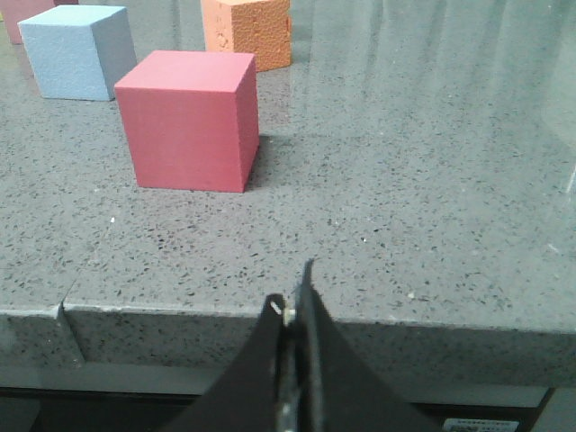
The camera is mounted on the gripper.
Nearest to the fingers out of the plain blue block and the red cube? red cube
